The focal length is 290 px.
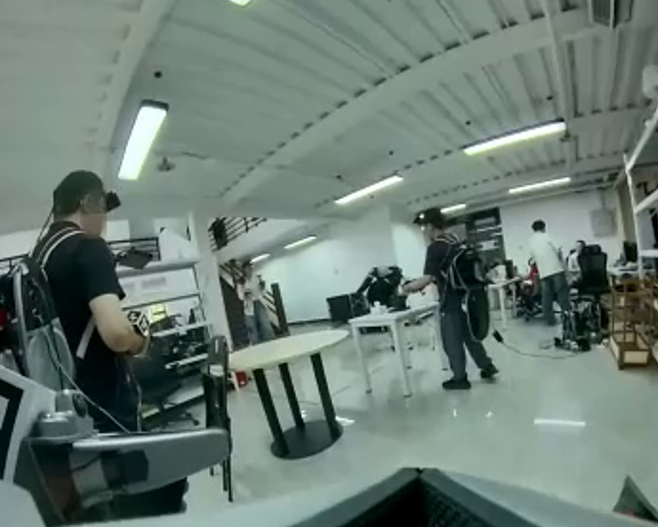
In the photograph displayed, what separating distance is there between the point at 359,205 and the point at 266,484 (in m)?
4.428

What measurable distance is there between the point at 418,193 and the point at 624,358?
4.136m

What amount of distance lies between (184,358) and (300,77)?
331.5 cm

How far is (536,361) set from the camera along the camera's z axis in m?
2.222

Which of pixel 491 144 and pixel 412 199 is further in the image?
pixel 412 199

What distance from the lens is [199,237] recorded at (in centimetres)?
433.4

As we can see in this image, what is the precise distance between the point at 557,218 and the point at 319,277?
445.5cm

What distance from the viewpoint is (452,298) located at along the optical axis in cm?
222.2

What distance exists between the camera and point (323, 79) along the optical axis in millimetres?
2496

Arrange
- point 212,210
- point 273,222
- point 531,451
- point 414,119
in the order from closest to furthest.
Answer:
point 531,451
point 414,119
point 212,210
point 273,222

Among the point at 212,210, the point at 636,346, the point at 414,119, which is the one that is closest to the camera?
the point at 636,346

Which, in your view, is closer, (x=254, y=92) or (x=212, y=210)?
(x=254, y=92)

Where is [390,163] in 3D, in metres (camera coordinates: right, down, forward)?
(0.850, -1.525, 4.313)

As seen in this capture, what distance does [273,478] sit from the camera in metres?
1.555

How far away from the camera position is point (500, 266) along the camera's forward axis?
4458 millimetres

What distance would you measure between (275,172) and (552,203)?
178.94 inches

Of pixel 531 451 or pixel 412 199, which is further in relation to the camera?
pixel 412 199

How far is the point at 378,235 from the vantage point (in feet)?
16.000

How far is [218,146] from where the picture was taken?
3.292 meters

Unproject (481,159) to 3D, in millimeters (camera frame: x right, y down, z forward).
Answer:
(2299, -1767, 4172)

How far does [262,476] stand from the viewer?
1611mm

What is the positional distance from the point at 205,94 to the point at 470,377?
3470mm

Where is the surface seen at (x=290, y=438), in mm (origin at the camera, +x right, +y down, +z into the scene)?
(-363, 1315, 2042)
